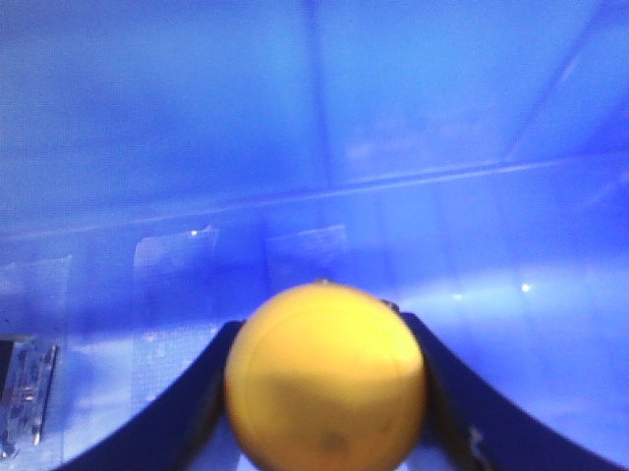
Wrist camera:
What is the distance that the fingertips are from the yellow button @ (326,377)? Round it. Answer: 3 cm.
